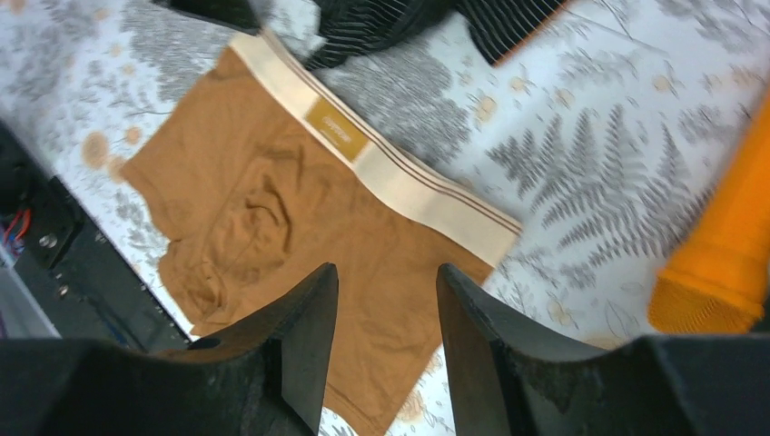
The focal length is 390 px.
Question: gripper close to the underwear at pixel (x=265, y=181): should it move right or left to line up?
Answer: left

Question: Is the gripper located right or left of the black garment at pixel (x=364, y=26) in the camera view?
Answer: right

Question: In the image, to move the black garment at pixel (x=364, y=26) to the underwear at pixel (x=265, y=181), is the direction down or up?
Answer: down

